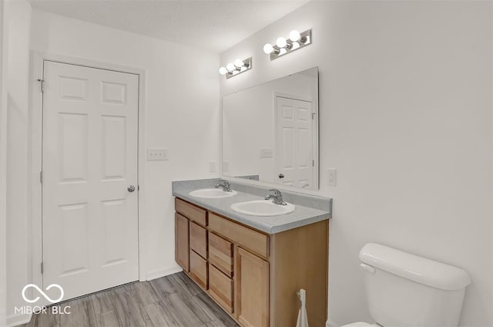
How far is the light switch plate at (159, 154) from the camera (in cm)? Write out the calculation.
Edges: (146, 154), (168, 154)
Real size ≈ 20.8 cm
Apparent size = 168 − 146 = 22 px
Focal length ≈ 260 px
Depth = focal length × real size ÷ apparent size = 260 × 20.8 ÷ 22 = 245.8 cm
